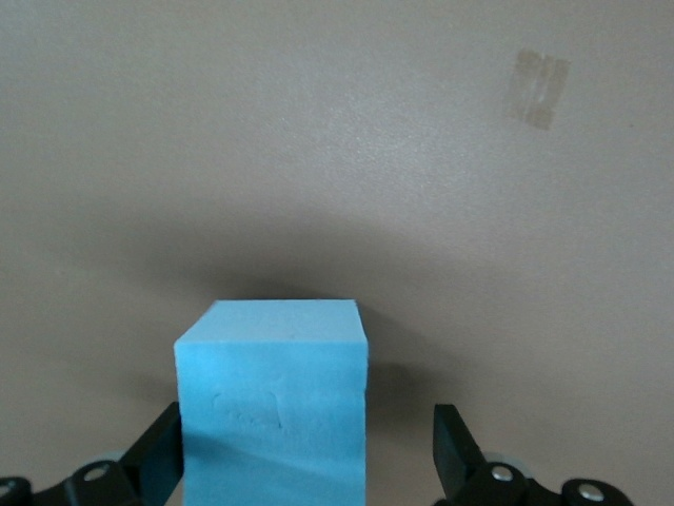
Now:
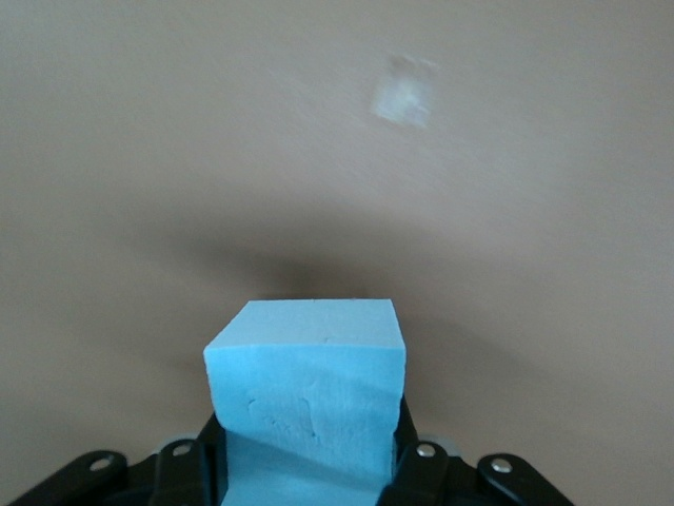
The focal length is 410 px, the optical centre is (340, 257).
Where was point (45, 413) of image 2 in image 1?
hidden
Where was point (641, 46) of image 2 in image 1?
out of view
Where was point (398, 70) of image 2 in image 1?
[531, 65]
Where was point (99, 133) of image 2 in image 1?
[185, 136]
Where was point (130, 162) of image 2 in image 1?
[219, 170]
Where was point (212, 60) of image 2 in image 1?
[320, 53]
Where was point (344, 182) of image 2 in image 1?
[467, 192]
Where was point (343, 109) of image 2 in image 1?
[469, 109]
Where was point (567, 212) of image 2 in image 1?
out of view
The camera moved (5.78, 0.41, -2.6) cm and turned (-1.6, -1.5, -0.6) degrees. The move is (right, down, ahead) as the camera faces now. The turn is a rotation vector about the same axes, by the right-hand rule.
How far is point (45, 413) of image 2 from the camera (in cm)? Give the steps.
Match in image 1: hidden, so can't triangulate
Depth ~ 22.9 cm
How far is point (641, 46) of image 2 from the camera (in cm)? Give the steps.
Match in image 1: out of view, so can't triangulate
Depth ~ 18.5 cm
